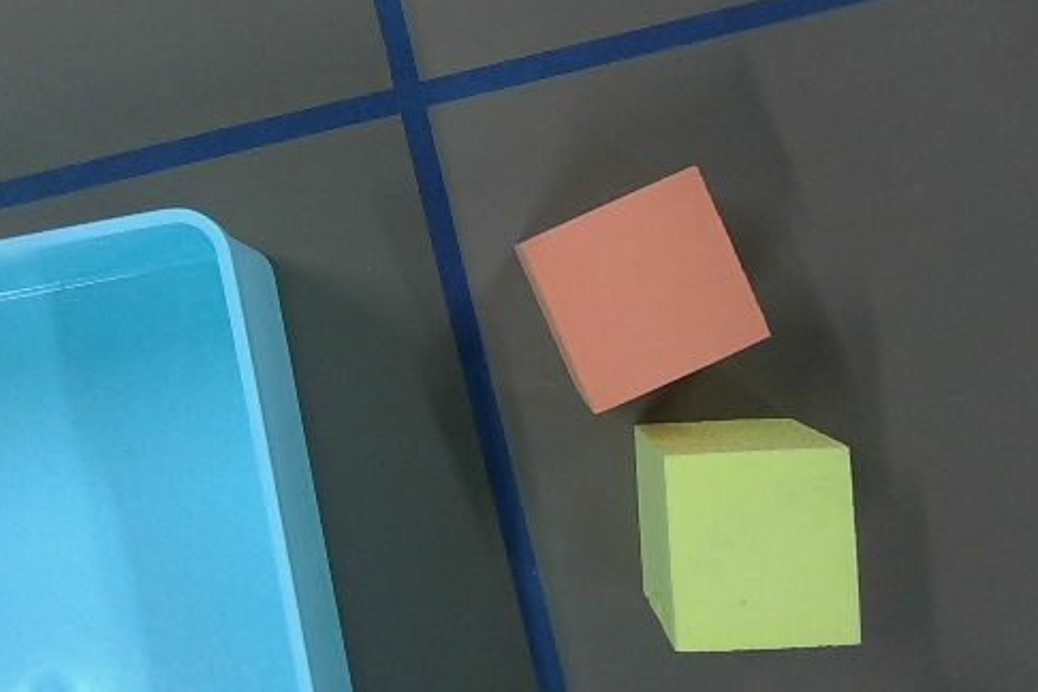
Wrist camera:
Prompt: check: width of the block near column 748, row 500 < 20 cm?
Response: Yes.

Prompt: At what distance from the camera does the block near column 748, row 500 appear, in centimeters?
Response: 32 cm.

